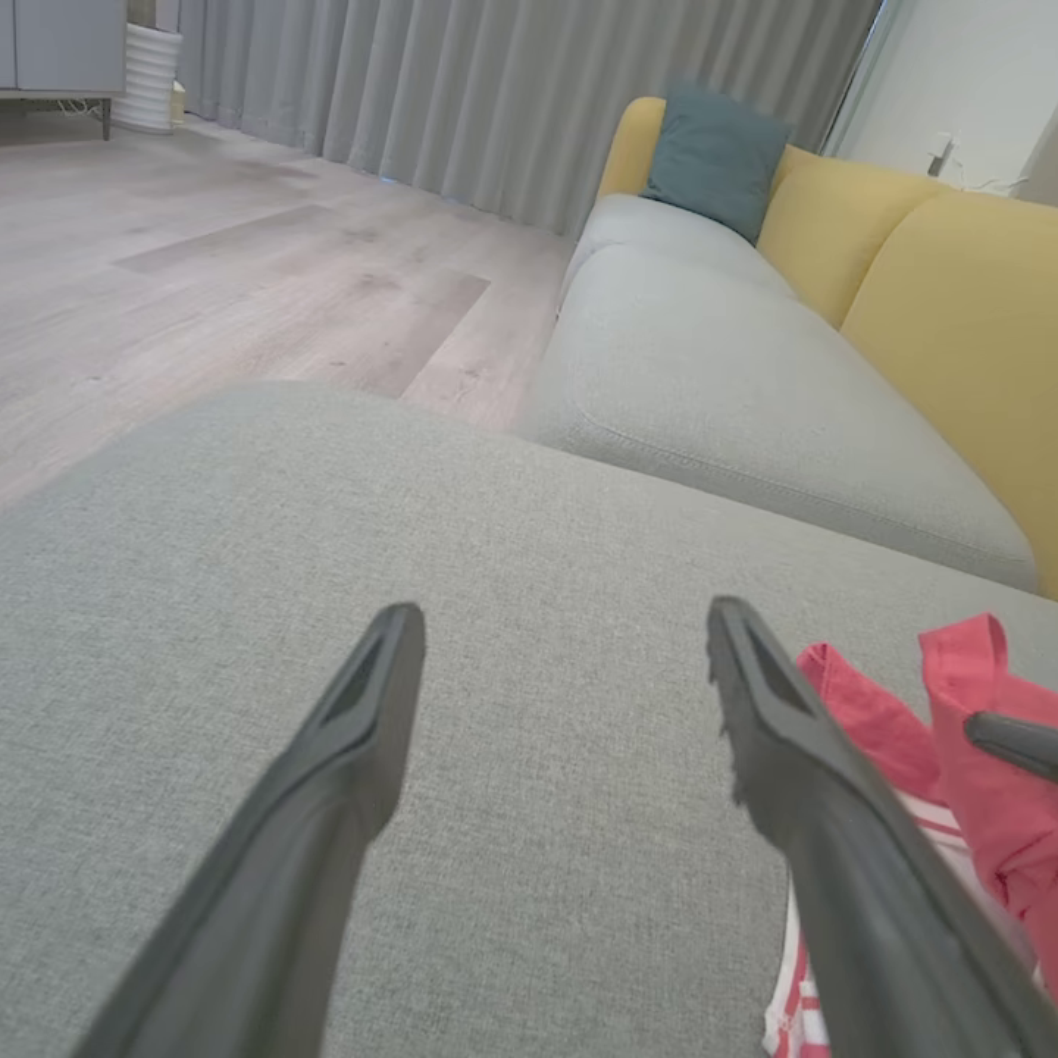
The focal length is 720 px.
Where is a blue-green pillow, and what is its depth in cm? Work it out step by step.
Pixel: (720, 141)
Opposite edges: (659, 141), (770, 180)
Size in pixels = √((770 - 659)² + (180 - 141)²) = 118 px
Real size ≈ 42.4 cm
Depth = focal length × real size / size in pixels = 720 × 42.4 / 118 = 258.7 cm
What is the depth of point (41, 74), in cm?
211.3
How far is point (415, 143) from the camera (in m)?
3.39
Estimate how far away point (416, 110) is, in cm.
332.0
